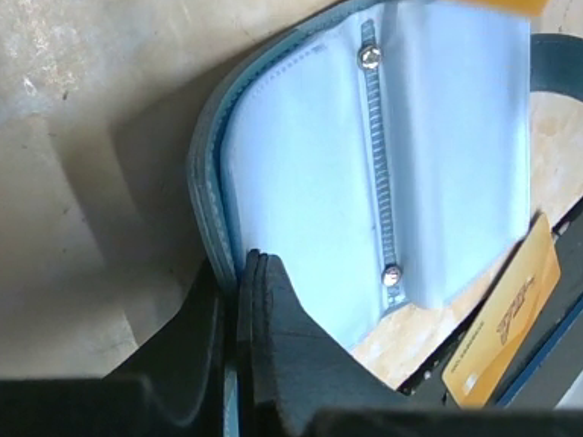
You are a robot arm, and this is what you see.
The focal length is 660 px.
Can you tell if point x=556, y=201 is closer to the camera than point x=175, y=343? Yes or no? No
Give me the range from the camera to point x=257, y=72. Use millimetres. 139 mm
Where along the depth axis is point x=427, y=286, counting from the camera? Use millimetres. 212 mm
